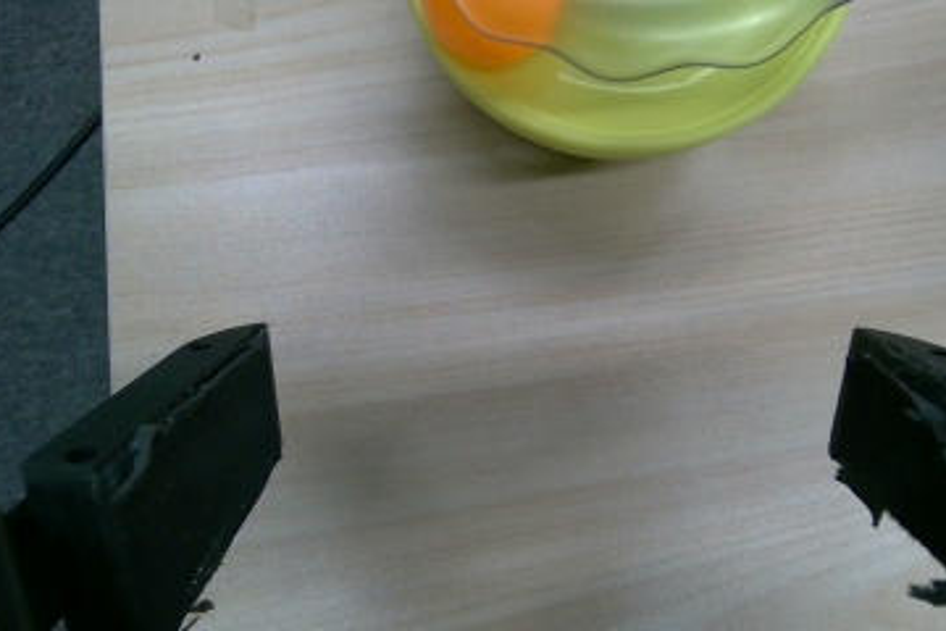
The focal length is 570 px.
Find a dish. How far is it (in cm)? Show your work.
Pixel: (626, 90)
Edges: (453, 78), (802, 78)
Apparent span = 802 − 453 = 349 px
Real span ≈ 6.4 cm
Depth = focal length × real span / apparent span = 570 × 6.4 / 349 = 10.5 cm
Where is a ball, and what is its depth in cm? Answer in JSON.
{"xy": [492, 27], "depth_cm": 9.5}
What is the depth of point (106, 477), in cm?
5.7
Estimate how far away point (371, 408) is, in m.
0.128
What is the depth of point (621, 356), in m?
0.135
